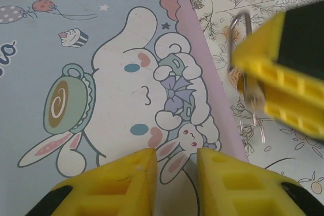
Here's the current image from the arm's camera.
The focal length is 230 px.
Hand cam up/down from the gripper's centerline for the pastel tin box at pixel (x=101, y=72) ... Up
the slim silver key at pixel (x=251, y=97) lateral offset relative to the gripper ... 0.054 m to the right
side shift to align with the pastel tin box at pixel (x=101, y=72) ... 0.039 m to the left
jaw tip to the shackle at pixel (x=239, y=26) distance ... 0.198 m
